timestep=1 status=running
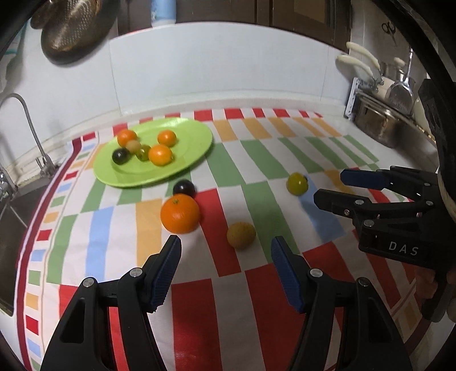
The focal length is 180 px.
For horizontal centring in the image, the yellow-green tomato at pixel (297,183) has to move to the left.
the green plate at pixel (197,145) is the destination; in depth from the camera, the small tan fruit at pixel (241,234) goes farther
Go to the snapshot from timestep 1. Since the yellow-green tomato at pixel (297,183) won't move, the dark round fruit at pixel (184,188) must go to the right in the image to meet it.
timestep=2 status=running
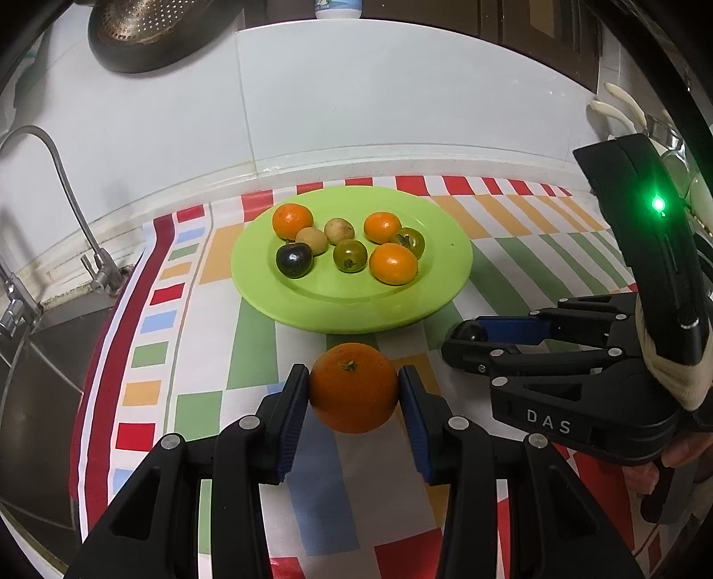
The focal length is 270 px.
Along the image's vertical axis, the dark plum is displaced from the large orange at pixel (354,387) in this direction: up.
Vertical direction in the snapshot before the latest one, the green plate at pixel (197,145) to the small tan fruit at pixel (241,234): down.
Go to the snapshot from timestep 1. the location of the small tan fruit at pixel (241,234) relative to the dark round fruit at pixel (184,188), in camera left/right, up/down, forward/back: 6.0 centimetres to the right, 4.2 centimetres down and 4.2 centimetres back
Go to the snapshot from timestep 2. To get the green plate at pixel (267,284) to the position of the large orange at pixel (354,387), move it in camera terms 6.8 centimetres to the right, 4.6 centimetres down and 10.5 centimetres back.
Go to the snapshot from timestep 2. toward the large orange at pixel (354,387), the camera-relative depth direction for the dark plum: closer
